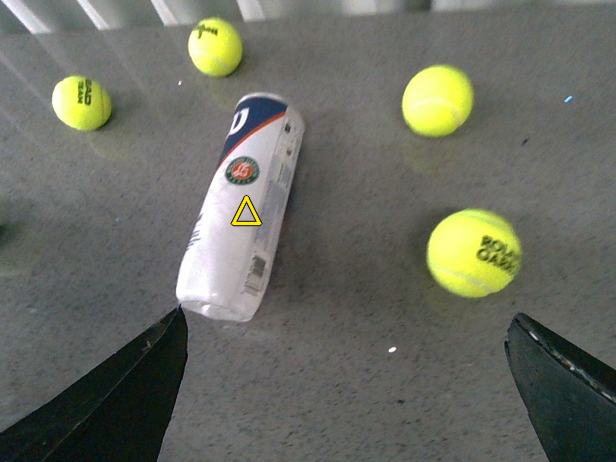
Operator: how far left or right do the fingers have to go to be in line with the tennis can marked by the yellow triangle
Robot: left by 6.0 cm
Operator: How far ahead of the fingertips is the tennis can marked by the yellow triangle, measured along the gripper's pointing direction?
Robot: roughly 21.2 cm
